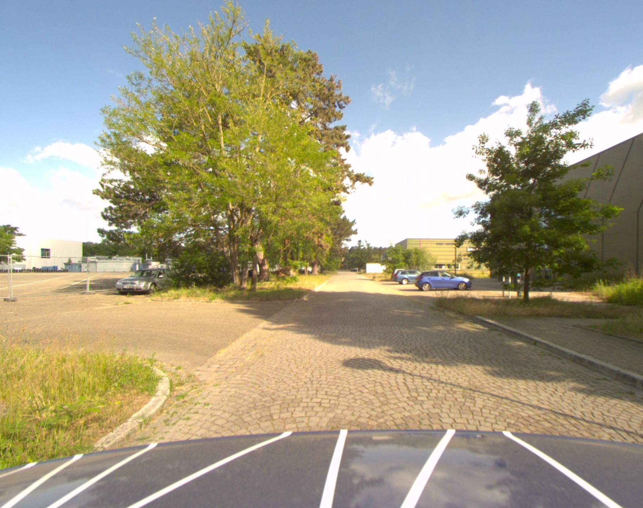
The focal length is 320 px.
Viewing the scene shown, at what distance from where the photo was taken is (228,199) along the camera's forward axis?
14.6 meters

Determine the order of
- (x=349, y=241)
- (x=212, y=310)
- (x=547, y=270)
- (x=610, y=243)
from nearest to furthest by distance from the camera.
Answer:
(x=547, y=270)
(x=212, y=310)
(x=610, y=243)
(x=349, y=241)

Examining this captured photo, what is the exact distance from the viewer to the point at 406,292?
22.4 m

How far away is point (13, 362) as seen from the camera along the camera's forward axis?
4.30m

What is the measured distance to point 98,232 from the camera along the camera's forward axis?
68.1ft

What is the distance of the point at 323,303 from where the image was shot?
1484cm

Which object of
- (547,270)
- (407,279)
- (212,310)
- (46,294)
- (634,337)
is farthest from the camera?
(407,279)

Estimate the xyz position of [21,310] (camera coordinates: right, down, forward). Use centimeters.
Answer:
(-1128, 217, 1282)

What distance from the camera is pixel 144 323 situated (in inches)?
376

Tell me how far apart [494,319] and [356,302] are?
7103 mm

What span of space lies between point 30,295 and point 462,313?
22385 mm

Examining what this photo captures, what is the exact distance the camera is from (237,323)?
9604mm

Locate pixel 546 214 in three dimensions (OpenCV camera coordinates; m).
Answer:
(7.78, -1.36, 10.44)

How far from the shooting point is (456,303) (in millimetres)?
11751

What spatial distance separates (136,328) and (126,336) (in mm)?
1033

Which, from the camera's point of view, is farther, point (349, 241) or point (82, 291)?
point (349, 241)

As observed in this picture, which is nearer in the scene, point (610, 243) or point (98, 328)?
point (98, 328)

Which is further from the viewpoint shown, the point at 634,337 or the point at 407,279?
the point at 407,279

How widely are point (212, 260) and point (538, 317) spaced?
1575 cm

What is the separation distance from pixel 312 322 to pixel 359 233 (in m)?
47.7

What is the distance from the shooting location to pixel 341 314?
1120 cm

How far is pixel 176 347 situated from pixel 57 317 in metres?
7.13

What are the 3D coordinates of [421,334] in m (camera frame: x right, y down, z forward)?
(2.55, 2.02, 7.69)
